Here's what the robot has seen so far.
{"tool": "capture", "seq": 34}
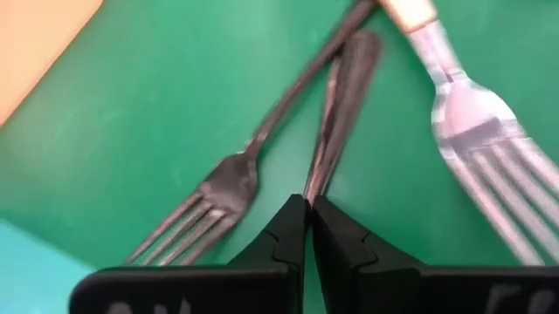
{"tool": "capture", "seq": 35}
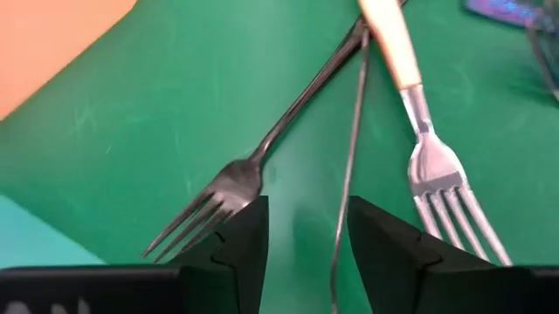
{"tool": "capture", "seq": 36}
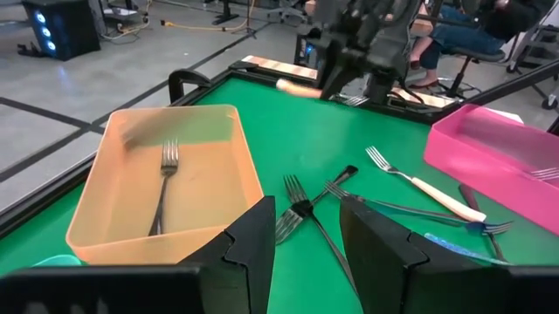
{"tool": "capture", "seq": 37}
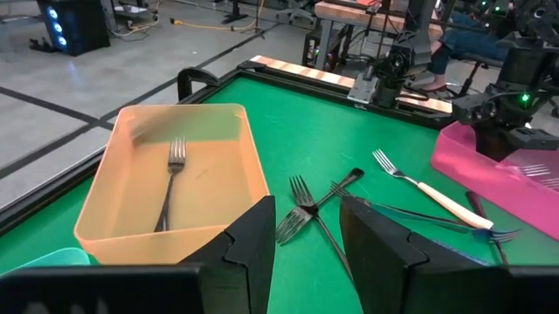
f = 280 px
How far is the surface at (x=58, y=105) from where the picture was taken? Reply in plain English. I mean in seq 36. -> The estimated depth of the surface at (x=58, y=105) from the camera is 206.9 centimeters.
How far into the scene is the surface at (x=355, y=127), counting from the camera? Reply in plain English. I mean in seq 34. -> The distance between the lens and the surface at (x=355, y=127) is 11.7 centimeters.
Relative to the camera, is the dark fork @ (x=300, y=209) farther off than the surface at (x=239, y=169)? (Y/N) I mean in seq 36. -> N
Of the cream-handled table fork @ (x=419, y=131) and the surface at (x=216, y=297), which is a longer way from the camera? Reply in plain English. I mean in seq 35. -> For the cream-handled table fork @ (x=419, y=131) versus the surface at (x=216, y=297), the deeper object is the cream-handled table fork @ (x=419, y=131).
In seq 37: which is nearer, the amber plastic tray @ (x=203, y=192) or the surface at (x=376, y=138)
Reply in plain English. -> Checking the amber plastic tray @ (x=203, y=192) against the surface at (x=376, y=138), the one with less depth is the amber plastic tray @ (x=203, y=192).
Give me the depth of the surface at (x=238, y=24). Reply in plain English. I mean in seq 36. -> The surface at (x=238, y=24) has a depth from the camera of 423.5 centimeters.
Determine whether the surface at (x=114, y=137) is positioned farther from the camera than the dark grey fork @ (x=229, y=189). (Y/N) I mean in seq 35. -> Y
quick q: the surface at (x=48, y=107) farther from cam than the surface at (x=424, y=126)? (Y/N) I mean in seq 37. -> Y
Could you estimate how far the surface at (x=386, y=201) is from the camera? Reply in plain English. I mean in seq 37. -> The camera sees the surface at (x=386, y=201) at a depth of 42.4 centimeters.
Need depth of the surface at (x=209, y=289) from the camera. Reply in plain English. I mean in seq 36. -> The estimated depth of the surface at (x=209, y=289) from the camera is 3.7 centimeters.
